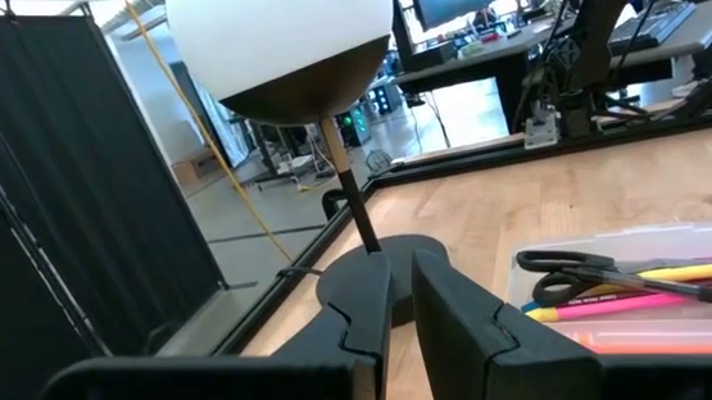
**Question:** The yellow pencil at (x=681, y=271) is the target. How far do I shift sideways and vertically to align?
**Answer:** 24.6 centimetres right, 11.5 centimetres down.

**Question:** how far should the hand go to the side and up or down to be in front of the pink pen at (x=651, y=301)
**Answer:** 21.7 centimetres right, 13.5 centimetres down.

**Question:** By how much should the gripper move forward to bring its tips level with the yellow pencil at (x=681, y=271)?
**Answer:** 18.9 centimetres.

